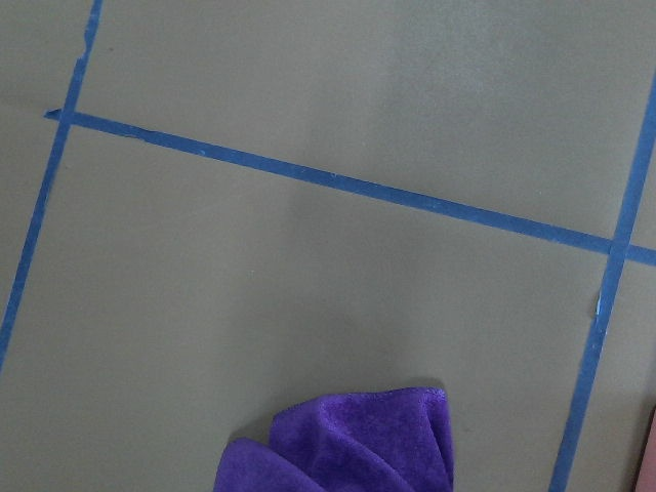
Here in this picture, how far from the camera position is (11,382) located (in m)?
0.347

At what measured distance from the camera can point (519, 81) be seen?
1.029 ft

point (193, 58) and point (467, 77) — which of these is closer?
point (467, 77)

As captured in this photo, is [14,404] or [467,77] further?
[14,404]

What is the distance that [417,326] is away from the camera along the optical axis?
314mm

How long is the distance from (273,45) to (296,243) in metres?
0.142

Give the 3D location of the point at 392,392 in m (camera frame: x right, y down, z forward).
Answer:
(0.040, 0.095, 0.305)

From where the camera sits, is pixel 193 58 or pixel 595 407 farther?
pixel 193 58

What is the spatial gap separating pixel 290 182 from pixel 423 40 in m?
0.133

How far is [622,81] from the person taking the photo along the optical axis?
30.6 cm

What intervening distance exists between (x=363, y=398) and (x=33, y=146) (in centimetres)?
30.4

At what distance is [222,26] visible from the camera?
0.342 m

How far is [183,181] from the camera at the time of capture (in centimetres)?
33.9

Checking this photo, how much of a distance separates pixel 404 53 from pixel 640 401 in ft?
0.888

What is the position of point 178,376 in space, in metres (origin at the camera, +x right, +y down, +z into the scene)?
(-0.105, 0.093, 0.332)

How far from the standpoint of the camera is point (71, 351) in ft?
1.124

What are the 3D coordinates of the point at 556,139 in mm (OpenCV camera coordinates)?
(148, -68, 309)

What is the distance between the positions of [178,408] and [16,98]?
0.863 feet

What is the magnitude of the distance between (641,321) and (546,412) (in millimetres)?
82

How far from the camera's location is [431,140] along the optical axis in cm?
31.9

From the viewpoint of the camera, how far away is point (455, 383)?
30.9 centimetres
